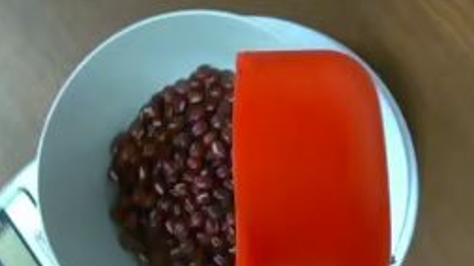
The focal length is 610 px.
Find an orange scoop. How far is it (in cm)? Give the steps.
Pixel: (308, 139)
Endpoints: (237, 201), (389, 199)
Apparent size = √((389 − 237)² + (201 − 199)²) = 152 px
Physical size ≈ 2.8 cm
Depth = focal length × physical size ÷ apparent size = 610 × 2.8 ÷ 152 = 11.2 cm
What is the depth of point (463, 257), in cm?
27.4
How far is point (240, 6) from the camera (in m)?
0.314
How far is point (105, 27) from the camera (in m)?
0.330
